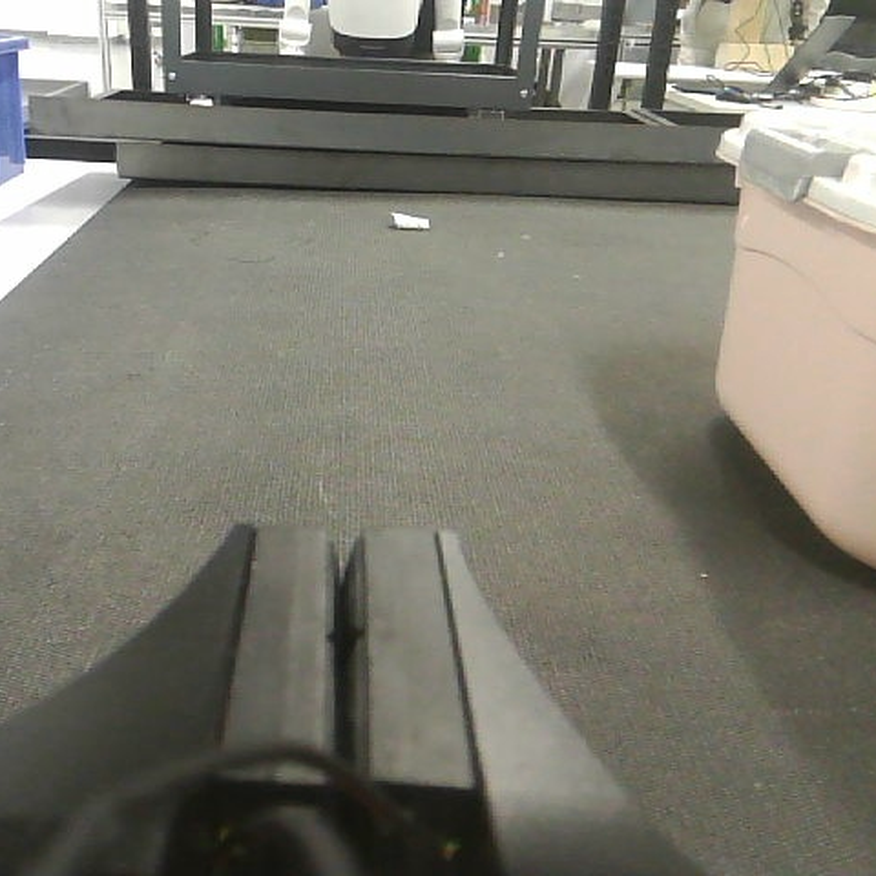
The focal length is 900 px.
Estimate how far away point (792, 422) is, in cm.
39.5
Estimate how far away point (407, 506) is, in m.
0.411
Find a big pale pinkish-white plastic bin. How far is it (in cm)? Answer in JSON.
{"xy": [825, 336], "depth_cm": 36.4}
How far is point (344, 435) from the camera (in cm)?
47.0
